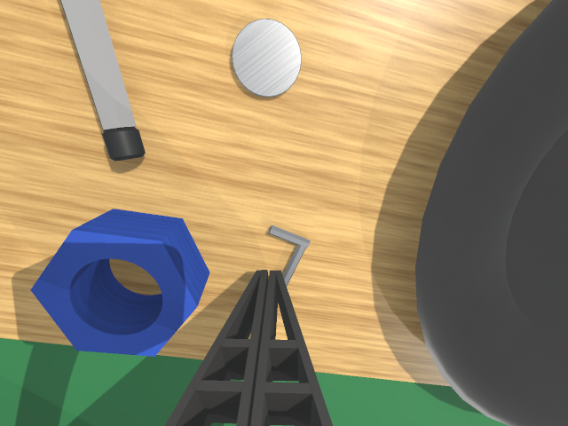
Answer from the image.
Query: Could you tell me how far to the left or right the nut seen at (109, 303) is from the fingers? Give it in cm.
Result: That's 5.1 centimetres to the left.
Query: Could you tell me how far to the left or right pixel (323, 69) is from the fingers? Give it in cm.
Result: That's 1.6 centimetres to the right.
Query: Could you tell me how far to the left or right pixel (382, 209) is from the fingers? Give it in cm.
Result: That's 4.0 centimetres to the right.
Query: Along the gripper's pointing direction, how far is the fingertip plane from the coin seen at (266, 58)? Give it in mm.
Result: The coin seen at (266, 58) is 26 millimetres ahead.
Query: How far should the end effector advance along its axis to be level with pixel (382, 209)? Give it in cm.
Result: Pixel (382, 209) is 1.8 centimetres ahead.
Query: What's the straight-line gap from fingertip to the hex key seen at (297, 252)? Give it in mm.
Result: Something like 15 millimetres.
